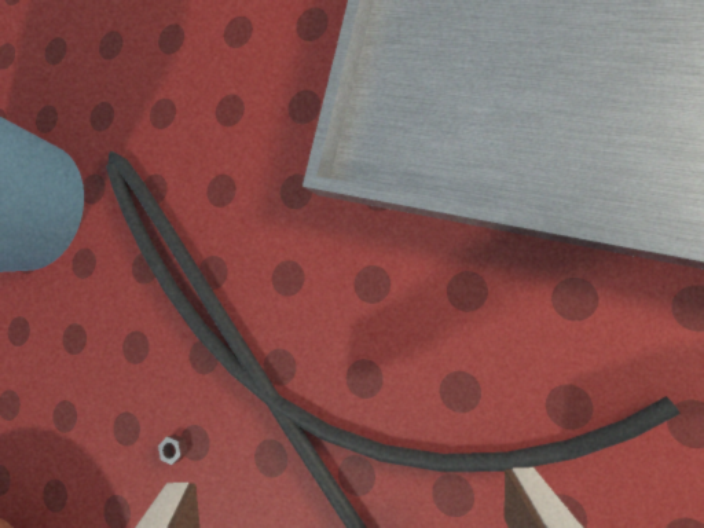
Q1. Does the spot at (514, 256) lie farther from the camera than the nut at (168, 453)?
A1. no

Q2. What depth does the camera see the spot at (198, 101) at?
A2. 226 mm

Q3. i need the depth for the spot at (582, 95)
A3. 172 mm

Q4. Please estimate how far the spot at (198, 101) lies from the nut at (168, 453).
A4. 149 mm

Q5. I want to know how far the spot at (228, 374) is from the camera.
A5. 208 mm

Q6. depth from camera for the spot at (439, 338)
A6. 182 mm

